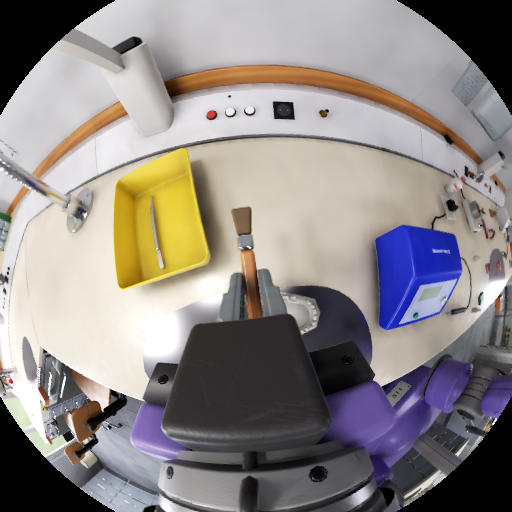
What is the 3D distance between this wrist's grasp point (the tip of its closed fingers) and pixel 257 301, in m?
0.024

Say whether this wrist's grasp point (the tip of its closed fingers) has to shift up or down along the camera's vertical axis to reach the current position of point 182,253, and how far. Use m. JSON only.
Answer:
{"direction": "up", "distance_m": 0.026}

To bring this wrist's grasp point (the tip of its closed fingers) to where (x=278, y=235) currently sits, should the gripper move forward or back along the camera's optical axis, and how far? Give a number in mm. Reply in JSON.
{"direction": "forward", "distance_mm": 132}

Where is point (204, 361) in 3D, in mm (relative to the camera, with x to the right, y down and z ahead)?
(-12, 24, 34)

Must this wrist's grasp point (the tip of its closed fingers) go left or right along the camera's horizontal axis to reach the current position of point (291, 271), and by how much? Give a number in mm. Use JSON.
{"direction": "right", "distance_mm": 64}

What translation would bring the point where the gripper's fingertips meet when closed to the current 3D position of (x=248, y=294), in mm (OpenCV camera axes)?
(-2, 14, -10)

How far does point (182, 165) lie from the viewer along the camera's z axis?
0.997ft

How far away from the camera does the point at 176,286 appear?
11.19 inches

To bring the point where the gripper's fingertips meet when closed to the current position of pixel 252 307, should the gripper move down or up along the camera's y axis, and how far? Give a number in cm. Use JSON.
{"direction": "down", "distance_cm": 2.5}

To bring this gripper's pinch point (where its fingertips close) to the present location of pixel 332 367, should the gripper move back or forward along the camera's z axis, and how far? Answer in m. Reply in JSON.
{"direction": "back", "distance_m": 0.120}

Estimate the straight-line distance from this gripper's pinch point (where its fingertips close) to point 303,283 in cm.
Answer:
14.5

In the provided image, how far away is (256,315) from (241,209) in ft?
0.343

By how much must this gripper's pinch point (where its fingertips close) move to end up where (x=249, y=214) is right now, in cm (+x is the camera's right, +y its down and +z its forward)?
(-0.2, -6.3, 0.7)

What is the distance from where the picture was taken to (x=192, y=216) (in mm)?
306

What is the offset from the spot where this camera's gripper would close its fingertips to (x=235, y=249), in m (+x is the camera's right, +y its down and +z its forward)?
(-0.030, -0.032, 0.128)

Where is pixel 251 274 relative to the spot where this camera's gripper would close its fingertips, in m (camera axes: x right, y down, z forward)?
(0.001, -0.004, -0.007)

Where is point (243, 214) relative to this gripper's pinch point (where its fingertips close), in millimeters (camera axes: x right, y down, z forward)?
(-8, -63, 6)

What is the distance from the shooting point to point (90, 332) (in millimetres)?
262

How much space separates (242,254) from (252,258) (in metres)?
0.010
